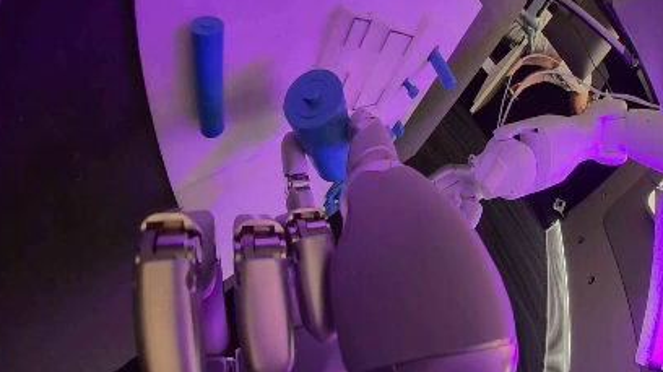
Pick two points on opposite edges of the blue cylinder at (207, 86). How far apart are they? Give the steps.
Actual span ~ 4.8 cm
Opposite edges: (207, 17), (207, 137)
Span in the image = 137 - 17 = 120 px
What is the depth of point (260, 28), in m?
0.09
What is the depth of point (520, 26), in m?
1.04
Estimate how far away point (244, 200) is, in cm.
18.6
